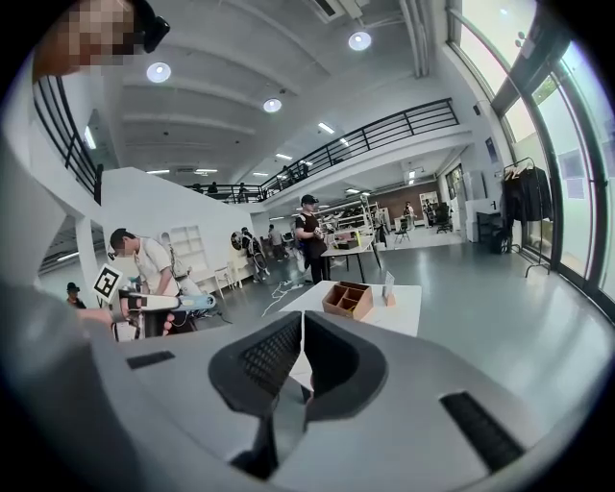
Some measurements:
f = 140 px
Going straight from the box at 347,300 to the sign at 388,287 covers 0.22m.
Going straight from point 266,278 to point 351,270 covers 2.39m.
Going straight from point 278,288 to point 385,266 covers 2.37m.
Going straight from point 323,246 to point 405,321 covers 1.84m.
The depth of the sign at 388,287 is 0.64m.
